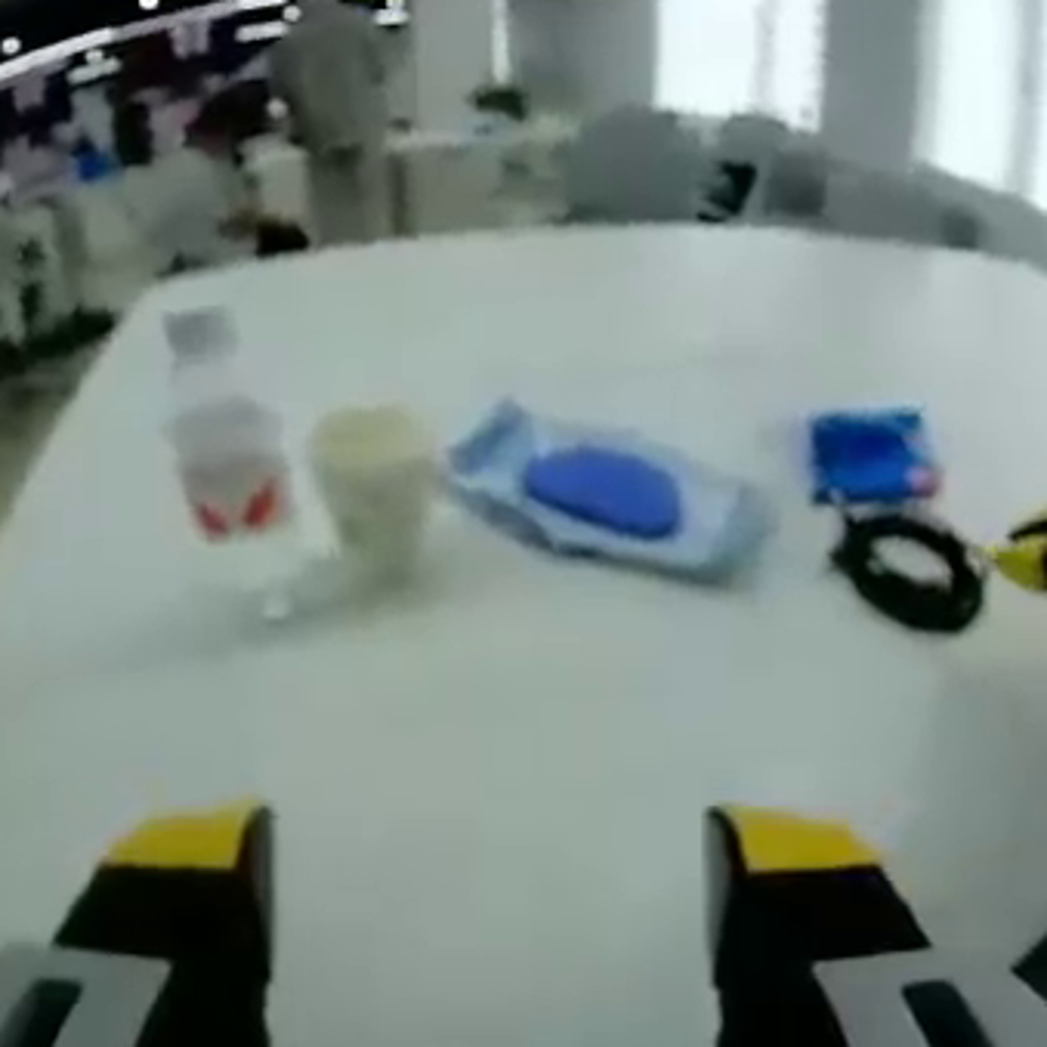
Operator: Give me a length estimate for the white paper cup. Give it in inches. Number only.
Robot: 3.8
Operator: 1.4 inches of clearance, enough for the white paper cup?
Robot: Nope
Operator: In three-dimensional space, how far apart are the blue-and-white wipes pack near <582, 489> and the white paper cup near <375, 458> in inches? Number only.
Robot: 5.9
